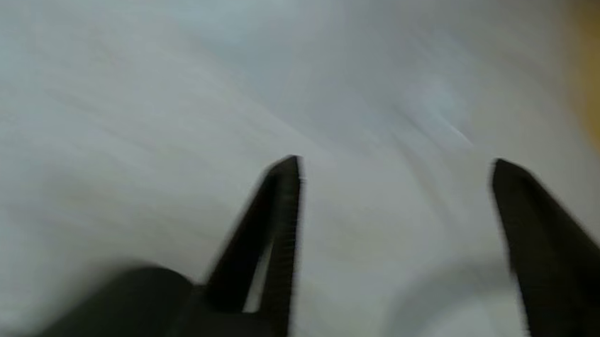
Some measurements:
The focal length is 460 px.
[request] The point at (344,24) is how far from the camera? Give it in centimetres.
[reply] I'd say 42.0 centimetres.
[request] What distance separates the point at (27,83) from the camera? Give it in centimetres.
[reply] The depth is 52.9 centimetres.
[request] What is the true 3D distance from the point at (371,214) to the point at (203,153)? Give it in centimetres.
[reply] They're about 18.7 centimetres apart.
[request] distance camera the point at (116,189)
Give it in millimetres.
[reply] Roughly 532 millimetres from the viewpoint.
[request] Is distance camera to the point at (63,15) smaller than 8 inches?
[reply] Nope
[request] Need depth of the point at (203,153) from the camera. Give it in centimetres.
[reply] The depth is 49.3 centimetres.
